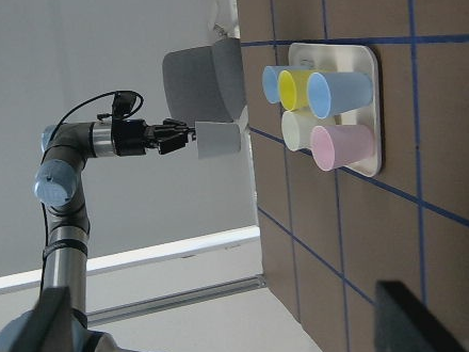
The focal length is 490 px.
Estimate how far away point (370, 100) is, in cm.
79.7
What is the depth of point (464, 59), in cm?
60.4
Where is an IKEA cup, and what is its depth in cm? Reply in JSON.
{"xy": [293, 79], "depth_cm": 88.7}
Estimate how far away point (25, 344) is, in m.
0.114
